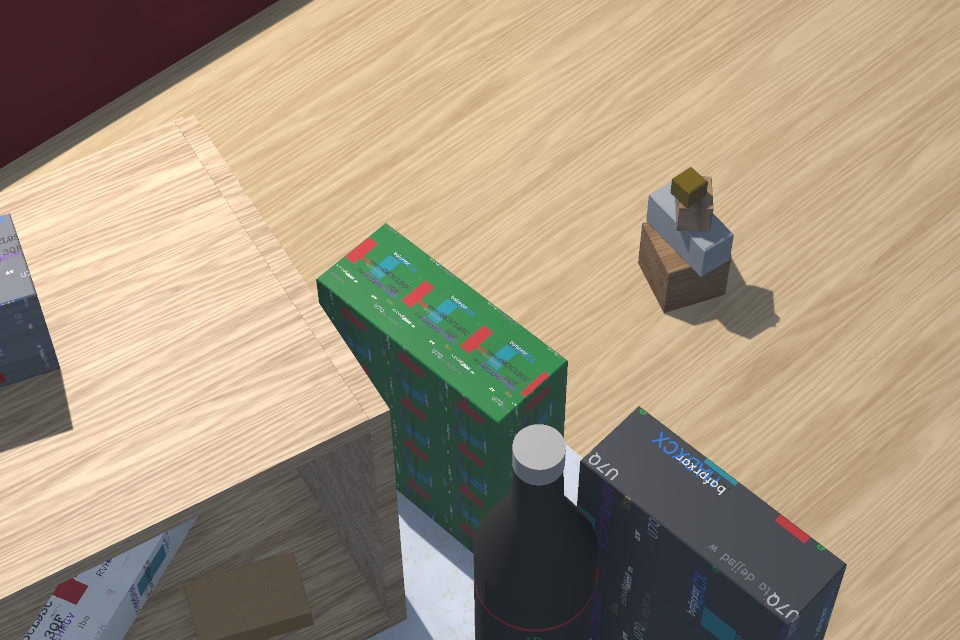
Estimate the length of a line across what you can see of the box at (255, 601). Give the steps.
Physical size ~ 7.8 cm
Edges: (192, 620), (303, 588)
Size in pixels = sqrt((303 - 192)**2 + (620 - 588)**2) = 116 px
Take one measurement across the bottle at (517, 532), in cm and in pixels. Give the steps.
Physical size ~ 7.3 cm
Edges: (475, 532), (595, 532)
Size in pixels = 595 - 475 = 120 px
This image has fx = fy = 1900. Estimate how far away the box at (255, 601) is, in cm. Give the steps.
Distance from the camera = focal length * physical size / size in pixels = 1900 * 7.8 / 116 = 127.8 cm
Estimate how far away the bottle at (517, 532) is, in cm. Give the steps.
Distance from the camera = focal length * physical size / size in pixels = 1900 * 7.3 / 120 = 115.6 cm
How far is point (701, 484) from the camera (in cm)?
115.0
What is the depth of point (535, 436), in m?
1.071
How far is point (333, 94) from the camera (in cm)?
162.7
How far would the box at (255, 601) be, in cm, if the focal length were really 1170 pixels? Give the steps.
Distance from the camera = focal length * physical size / size in pixels = 1170 * 7.8 / 116 = 78.7 cm
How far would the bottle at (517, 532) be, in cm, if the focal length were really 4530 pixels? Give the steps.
Distance from the camera = focal length * physical size / size in pixels = 4530 * 7.3 / 120 = 275.6 cm
